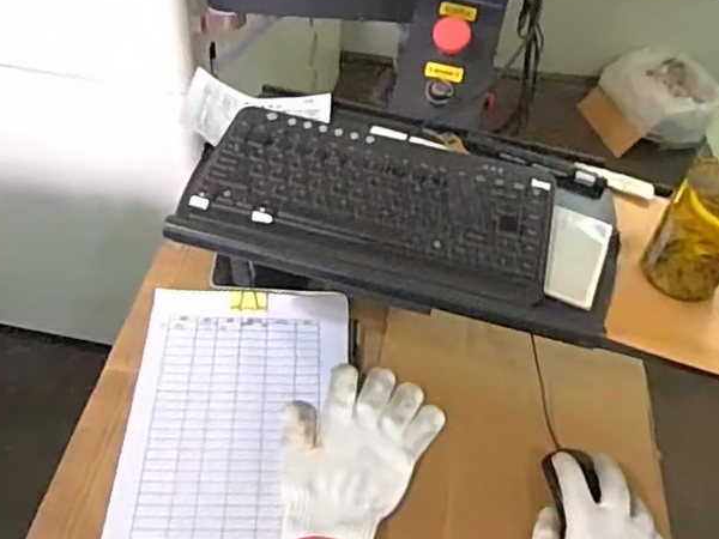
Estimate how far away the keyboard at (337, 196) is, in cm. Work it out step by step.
Edges: (193, 172), (546, 260)
True size ~ 33.4 cm
Size in pixels = sqrt((546 - 193)**2 + (260 - 172)**2) = 364 px
Focal length ~ 720 px
Distance = focal length * true size / size in pixels = 720 * 33.4 / 364 = 66.1 cm
